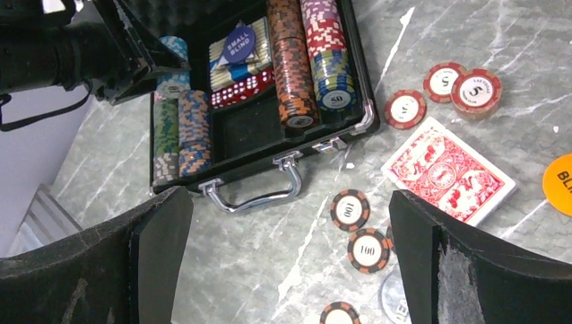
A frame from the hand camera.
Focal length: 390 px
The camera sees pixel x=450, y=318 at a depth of 0.087 metres.
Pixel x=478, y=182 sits 0.302 metres from the camera.
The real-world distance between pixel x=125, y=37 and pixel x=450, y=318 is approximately 0.404 metres.
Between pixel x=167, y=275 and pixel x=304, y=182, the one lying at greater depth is pixel x=304, y=182.
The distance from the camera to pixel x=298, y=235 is 0.402 metres.
